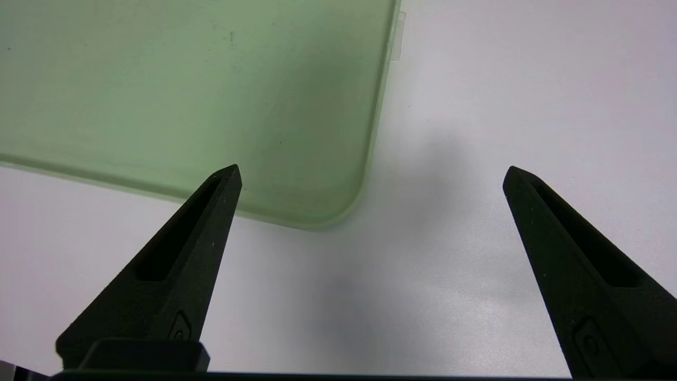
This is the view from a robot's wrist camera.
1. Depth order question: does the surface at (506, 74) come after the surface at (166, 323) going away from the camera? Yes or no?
yes
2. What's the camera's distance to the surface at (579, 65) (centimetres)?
20.2 centimeters
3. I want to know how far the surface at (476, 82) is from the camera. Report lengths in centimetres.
21.0 centimeters
